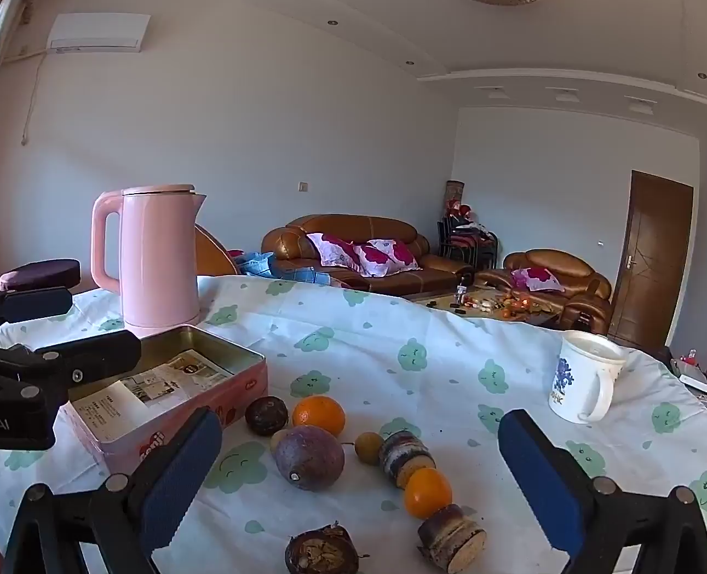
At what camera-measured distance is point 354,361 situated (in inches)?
17.36

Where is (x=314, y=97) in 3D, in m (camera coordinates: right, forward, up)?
(-0.381, 2.859, 1.838)

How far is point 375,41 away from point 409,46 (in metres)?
0.370

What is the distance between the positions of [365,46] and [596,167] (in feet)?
10.030

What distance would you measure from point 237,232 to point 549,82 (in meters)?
3.652

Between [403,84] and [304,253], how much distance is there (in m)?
2.613

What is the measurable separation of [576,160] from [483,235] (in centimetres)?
164.6

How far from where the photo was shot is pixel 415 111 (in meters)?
3.851

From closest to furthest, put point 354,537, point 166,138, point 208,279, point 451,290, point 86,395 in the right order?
point 354,537, point 86,395, point 208,279, point 166,138, point 451,290

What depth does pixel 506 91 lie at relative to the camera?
11.134ft

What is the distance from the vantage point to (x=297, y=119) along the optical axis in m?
2.818

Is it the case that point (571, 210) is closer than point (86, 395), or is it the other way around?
point (86, 395)

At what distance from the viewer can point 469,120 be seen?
4308 mm

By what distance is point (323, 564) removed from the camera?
138mm

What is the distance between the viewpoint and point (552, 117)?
345.9 cm

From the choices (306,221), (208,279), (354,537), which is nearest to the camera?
(354,537)

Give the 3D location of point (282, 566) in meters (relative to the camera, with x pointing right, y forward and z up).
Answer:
(-0.045, 0.150, -0.169)

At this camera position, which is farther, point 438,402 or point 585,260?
point 585,260

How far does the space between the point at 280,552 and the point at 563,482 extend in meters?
0.184

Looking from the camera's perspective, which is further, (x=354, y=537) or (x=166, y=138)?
(x=166, y=138)

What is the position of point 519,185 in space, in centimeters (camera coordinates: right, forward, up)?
(216.6, 391.4, 138.1)

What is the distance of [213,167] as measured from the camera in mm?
2414

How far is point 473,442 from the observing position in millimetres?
290
